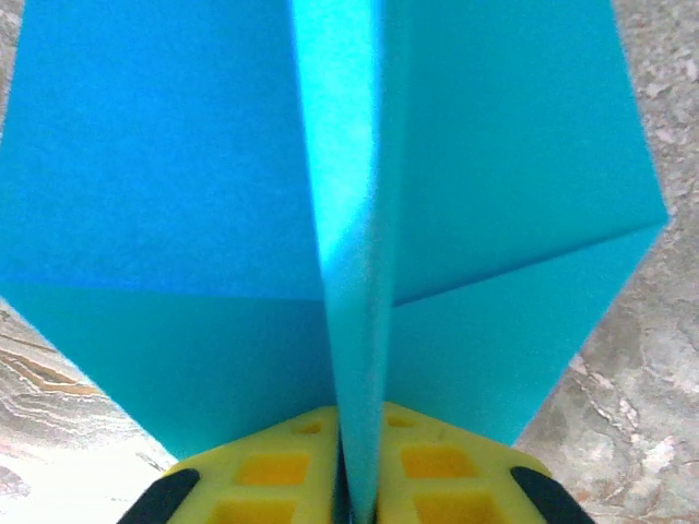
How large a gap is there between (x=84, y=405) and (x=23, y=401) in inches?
0.64

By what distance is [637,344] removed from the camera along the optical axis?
0.086 meters

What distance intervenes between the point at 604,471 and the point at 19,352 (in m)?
0.139

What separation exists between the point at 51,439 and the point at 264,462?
0.074m

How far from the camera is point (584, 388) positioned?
90mm

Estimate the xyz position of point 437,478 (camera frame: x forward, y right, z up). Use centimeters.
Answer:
(6.3, 1.3, -3.2)

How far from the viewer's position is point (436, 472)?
0.236 feet

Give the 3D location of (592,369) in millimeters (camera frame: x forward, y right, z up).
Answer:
(88, 50, -22)

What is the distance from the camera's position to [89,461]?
11.0cm

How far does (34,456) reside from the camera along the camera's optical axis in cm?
11.1

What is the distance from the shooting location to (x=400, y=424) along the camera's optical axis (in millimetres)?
80

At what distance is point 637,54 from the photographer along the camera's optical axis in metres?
0.070

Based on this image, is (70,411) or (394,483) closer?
(394,483)

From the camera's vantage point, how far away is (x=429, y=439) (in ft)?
0.239

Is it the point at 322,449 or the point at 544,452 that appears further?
the point at 544,452

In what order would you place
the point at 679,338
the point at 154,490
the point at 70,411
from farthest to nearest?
the point at 70,411, the point at 679,338, the point at 154,490

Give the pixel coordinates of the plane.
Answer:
(198,163)

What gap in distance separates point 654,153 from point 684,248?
0.019 meters
